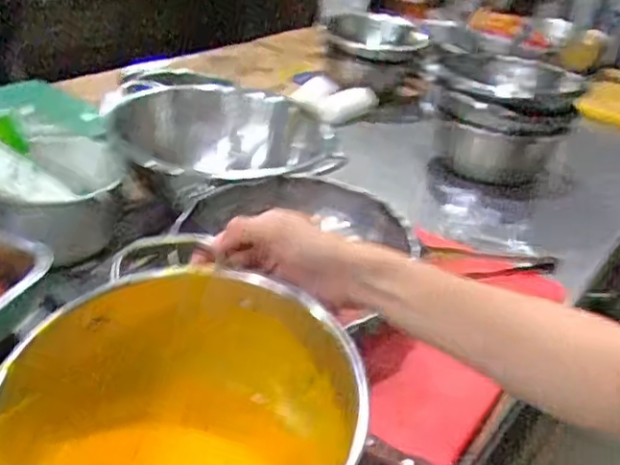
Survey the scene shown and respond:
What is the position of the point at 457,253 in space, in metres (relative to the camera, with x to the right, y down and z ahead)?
(0.205, 0.029, 0.917)

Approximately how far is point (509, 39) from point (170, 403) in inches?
53.30

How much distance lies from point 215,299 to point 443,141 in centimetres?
81.5

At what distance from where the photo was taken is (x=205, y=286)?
0.497 metres

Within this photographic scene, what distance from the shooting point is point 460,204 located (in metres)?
1.084

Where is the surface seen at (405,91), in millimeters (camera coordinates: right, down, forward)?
(229, -337, 1567)

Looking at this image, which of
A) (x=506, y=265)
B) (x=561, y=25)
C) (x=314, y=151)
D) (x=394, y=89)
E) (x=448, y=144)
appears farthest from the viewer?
(x=561, y=25)

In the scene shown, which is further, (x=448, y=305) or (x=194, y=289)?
(x=194, y=289)

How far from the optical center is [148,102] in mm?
1001

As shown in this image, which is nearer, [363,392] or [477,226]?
[363,392]

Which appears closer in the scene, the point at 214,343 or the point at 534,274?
the point at 214,343

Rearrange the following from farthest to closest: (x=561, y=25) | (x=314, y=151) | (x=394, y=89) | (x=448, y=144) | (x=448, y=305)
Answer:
(x=561, y=25) > (x=394, y=89) > (x=448, y=144) > (x=314, y=151) > (x=448, y=305)

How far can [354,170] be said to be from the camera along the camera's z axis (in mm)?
1239

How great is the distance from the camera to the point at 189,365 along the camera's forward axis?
0.508 metres

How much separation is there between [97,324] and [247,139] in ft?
2.013

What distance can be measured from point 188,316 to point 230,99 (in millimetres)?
664

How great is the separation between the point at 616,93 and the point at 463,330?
1.457 meters

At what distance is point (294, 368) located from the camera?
1.674 feet

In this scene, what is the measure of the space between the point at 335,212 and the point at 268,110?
1.058 ft

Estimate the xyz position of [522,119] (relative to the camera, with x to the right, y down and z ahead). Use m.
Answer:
(0.372, -0.197, 1.148)

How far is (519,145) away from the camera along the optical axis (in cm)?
119.9

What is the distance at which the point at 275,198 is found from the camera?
2.832 ft

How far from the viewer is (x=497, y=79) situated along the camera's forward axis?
1.319 metres
